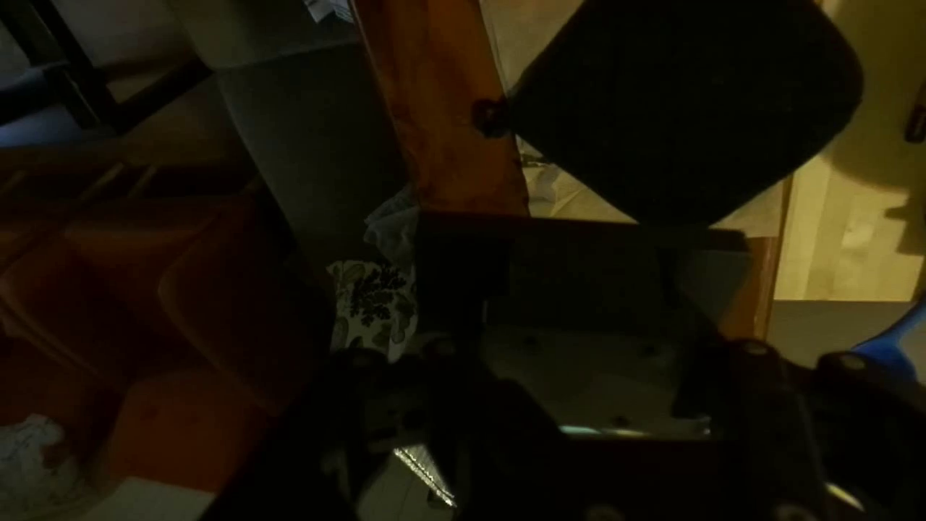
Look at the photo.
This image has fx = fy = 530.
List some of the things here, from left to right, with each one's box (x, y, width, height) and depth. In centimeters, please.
patterned cloth: [0, 415, 91, 105], 192.5 cm
orange chair: [0, 200, 121, 259], 205.6 cm
gray sofa: [166, 0, 240, 268], 119.8 cm
patterned cloth: [327, 260, 90, 102], 135.9 cm
gray cloth: [364, 184, 56, 91], 128.9 cm

